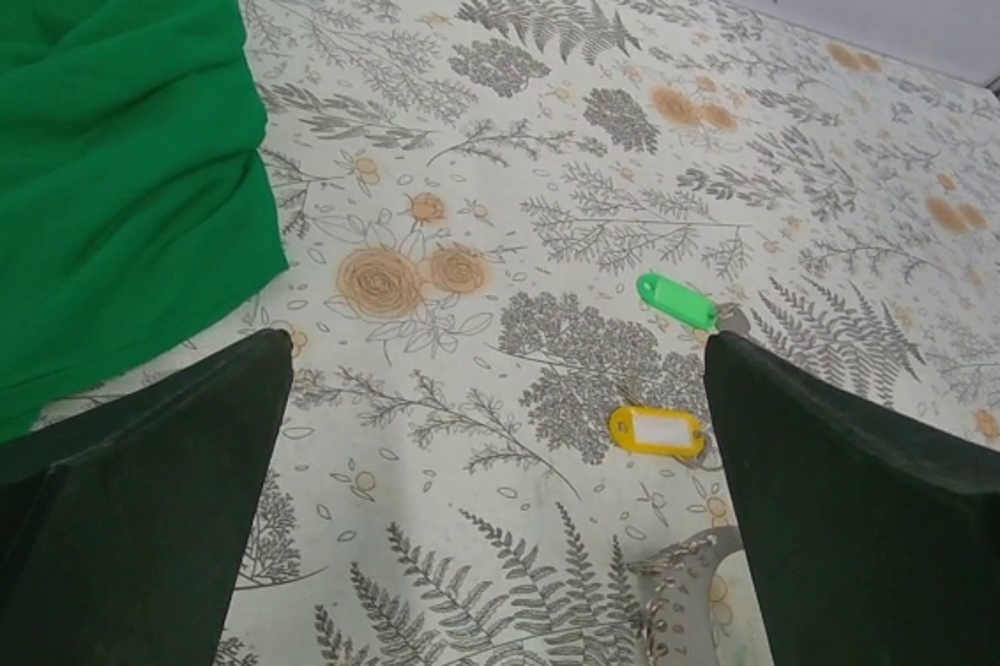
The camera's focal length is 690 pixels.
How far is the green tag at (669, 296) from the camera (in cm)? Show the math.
Real size ≈ 4.8 cm
Endpoints: (638, 281), (716, 320)
Size in the image = √((716 − 638)² + (320 − 281)²) = 87 px
Depth = focal length × real size / size in the image = 690 × 4.8 / 87 = 38.1 cm
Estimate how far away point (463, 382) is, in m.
0.301
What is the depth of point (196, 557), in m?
0.107
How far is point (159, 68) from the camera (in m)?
0.275
